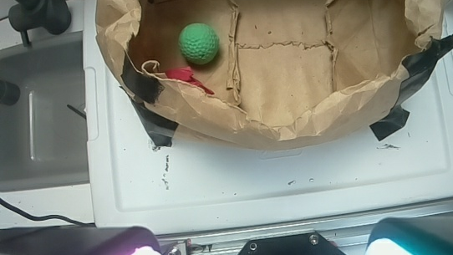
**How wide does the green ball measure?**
3.9 cm

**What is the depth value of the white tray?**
29.1 cm

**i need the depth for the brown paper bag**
29.6 cm

